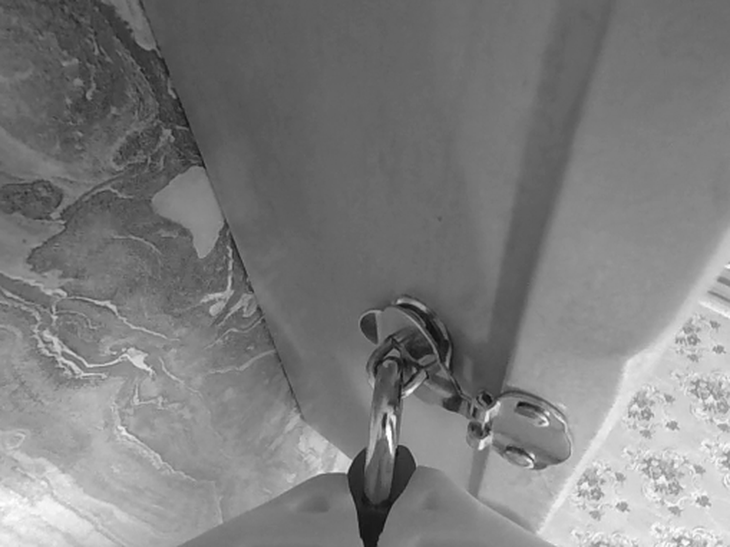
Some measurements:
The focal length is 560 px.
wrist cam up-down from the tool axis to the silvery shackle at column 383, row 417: 1.7 centimetres up.
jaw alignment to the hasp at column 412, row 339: 0.8 centimetres to the right / 2.4 centimetres up.
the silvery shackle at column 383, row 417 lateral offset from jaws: 0.3 centimetres to the right.
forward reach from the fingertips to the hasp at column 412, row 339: 1.5 centimetres.
